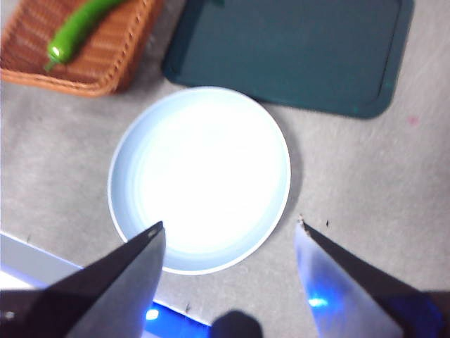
Depth-wise, along the approach, the plate at <200, 177> lies in front of the fingers by 22.1 centimetres.
The lateral move that lines the hand up with the plate at <200, 177> is 3.4 centimetres to the left.
